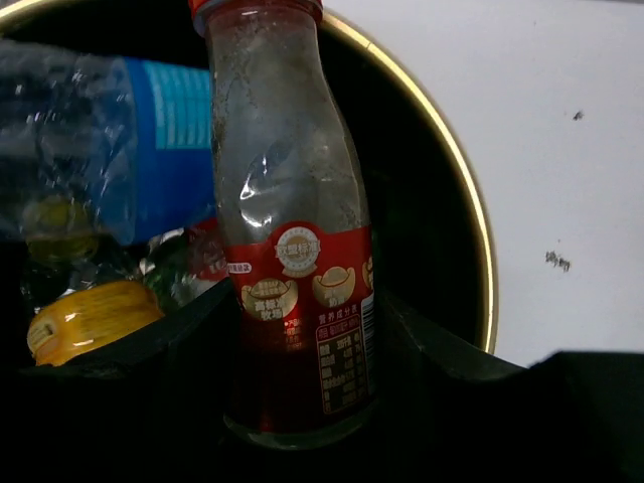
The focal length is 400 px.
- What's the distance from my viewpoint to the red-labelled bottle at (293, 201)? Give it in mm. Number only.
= 97
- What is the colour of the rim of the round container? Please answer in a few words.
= Gold or yellowish.
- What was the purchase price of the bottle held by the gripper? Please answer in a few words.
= The photo cannot tell.
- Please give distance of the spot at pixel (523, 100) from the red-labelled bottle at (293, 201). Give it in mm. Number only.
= 440
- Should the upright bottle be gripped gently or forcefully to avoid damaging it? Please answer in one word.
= Gently
